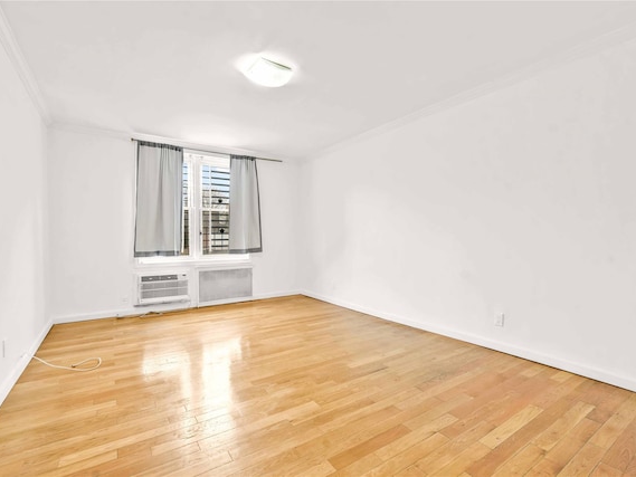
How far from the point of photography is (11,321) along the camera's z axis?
2526 mm

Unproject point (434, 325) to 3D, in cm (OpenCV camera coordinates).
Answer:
(131, 98, 360)

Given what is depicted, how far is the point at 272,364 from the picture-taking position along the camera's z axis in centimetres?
281

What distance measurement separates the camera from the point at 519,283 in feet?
9.32

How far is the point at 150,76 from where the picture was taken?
118 inches

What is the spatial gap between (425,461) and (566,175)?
237 centimetres

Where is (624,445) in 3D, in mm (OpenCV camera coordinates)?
(1639, 1106, 1663)

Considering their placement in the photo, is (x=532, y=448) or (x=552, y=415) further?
(x=552, y=415)

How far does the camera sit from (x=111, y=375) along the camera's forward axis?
2.66 meters

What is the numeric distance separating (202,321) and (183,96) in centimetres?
270

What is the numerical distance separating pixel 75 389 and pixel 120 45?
2564 mm

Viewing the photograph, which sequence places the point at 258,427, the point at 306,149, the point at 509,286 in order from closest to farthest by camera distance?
the point at 258,427 < the point at 509,286 < the point at 306,149

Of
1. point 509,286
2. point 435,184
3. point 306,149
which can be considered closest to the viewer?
point 509,286

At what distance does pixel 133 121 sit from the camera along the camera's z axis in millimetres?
4118

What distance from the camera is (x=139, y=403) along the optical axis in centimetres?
221

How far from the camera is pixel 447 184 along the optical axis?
11.3 feet

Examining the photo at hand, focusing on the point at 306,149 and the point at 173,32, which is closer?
the point at 173,32

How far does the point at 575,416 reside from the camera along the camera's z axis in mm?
1935

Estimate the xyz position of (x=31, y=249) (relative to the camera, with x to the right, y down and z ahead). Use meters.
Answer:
(-2.70, 0.11, 3.21)

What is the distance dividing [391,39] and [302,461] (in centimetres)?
276

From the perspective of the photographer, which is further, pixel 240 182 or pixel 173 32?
pixel 240 182

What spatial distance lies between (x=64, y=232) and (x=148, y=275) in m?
1.10

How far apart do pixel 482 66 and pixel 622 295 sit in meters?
2.10
